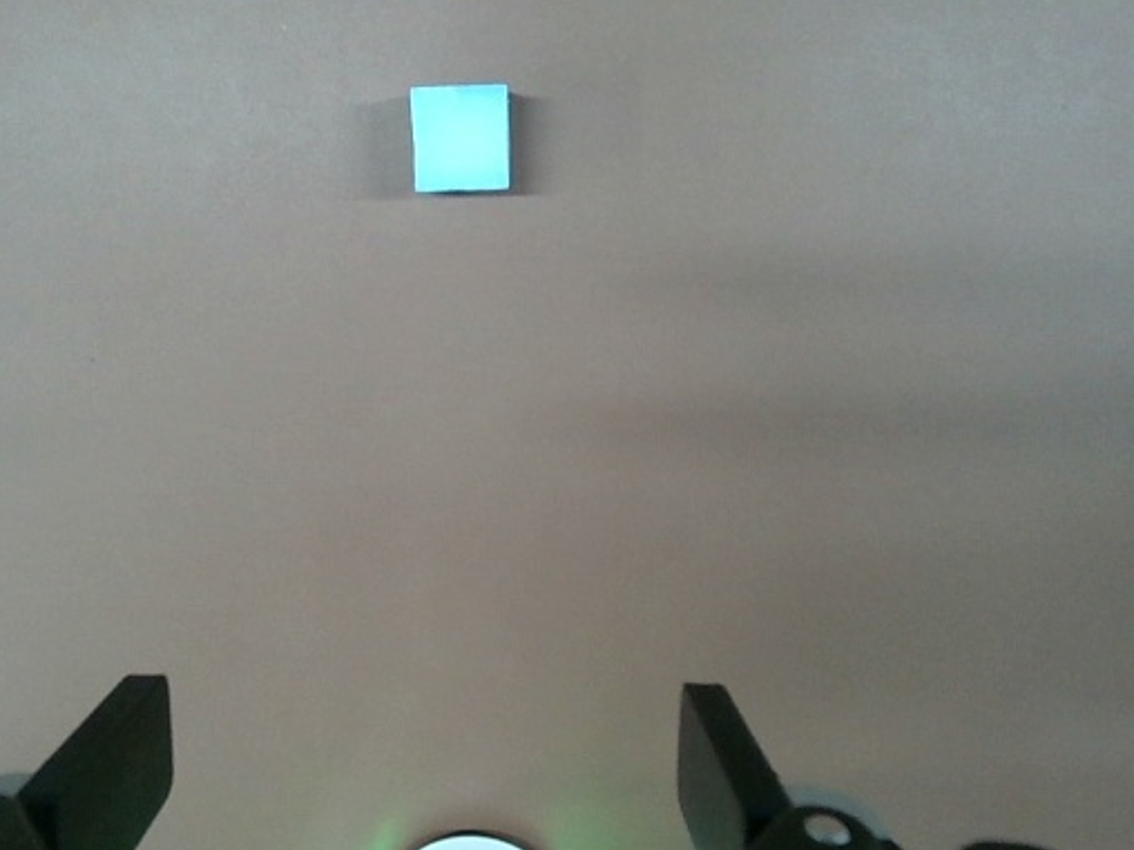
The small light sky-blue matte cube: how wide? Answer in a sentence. The span of the small light sky-blue matte cube from edge to edge is 5.8cm.
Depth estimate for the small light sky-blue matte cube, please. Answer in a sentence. The z-distance from the camera to the small light sky-blue matte cube is 52.1cm.
